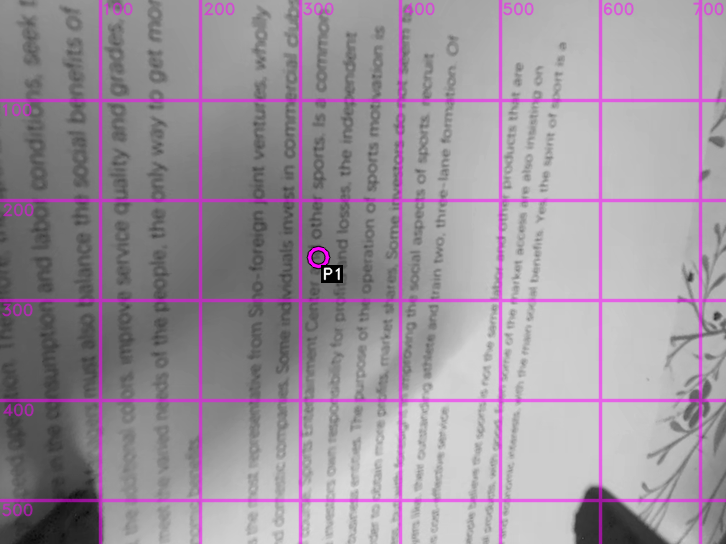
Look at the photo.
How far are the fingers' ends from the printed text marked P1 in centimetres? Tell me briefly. 4.9 centimetres.
